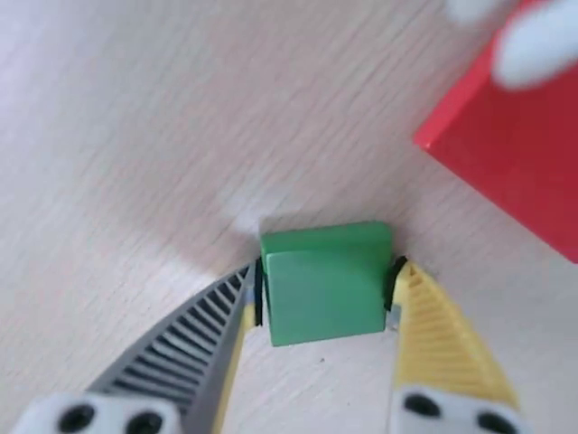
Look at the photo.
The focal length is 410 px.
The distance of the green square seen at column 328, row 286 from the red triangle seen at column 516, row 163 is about 6 centimeters.
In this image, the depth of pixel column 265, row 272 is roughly 13 centimeters.
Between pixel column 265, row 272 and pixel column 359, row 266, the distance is 3 centimeters.
